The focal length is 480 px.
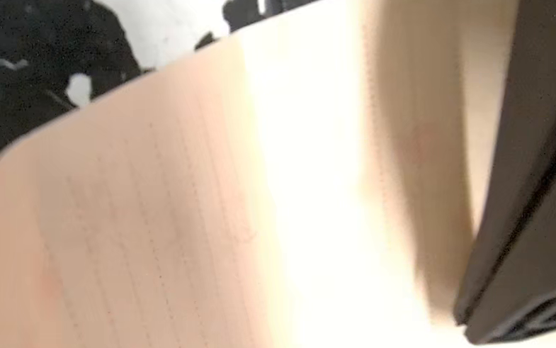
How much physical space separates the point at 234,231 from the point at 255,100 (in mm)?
31

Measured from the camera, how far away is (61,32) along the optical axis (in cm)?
8.3

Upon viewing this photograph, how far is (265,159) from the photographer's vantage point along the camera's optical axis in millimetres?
133

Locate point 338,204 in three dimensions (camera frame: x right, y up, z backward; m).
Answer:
(0.015, -0.009, -0.137)

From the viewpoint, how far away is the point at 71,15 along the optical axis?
0.09m

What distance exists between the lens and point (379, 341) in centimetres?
14.6

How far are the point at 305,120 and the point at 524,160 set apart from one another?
5.4 cm

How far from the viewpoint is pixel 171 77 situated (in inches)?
4.11

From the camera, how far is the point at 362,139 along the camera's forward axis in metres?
0.13

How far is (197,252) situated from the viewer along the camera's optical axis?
110mm

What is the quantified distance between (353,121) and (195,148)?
42 mm

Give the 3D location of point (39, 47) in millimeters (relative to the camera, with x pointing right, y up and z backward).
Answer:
(-41, 20, -80)

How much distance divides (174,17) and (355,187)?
6.2cm

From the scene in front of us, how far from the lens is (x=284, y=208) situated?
0.450 feet

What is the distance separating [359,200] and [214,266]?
0.143 ft

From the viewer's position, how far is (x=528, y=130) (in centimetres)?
8.9

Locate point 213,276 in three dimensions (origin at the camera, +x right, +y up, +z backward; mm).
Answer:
(-16, -23, -115)

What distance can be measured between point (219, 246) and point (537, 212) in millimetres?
62
